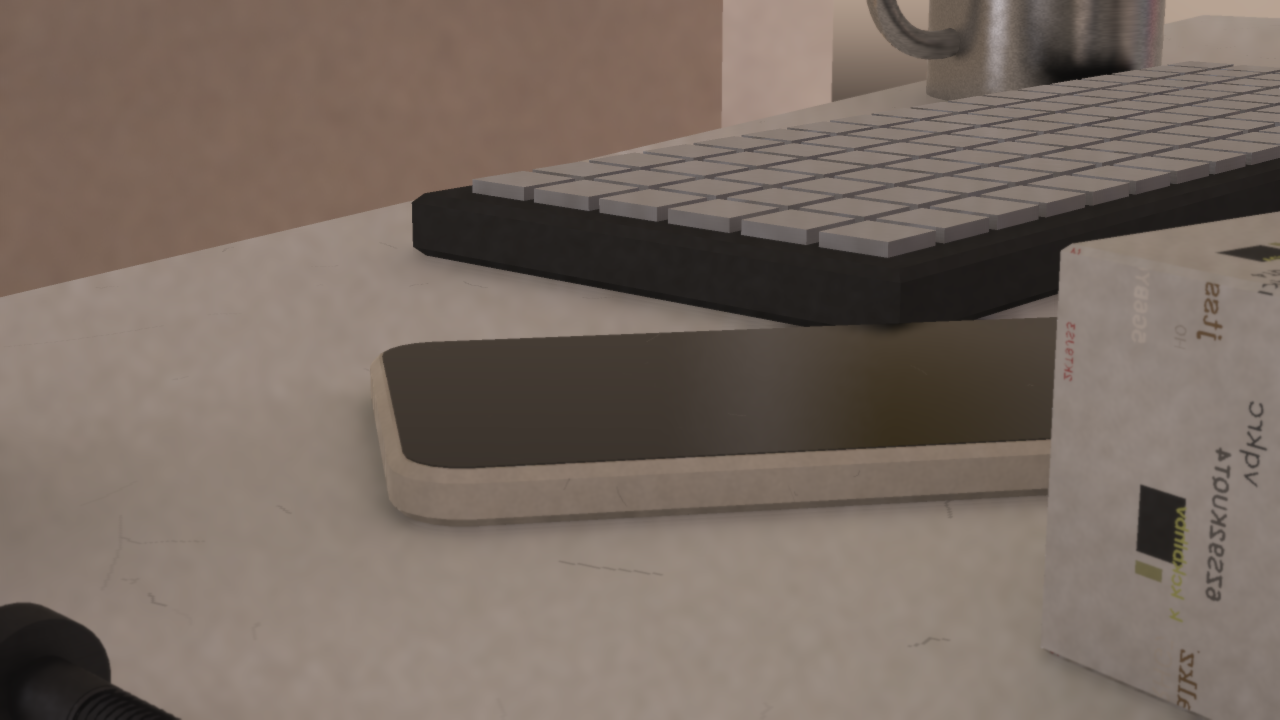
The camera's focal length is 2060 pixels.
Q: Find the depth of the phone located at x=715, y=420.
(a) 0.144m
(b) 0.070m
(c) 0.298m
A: c
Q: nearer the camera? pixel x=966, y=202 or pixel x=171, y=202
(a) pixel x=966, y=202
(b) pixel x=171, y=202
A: a
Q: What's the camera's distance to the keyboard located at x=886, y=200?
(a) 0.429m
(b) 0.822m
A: a
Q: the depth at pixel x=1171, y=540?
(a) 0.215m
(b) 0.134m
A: a
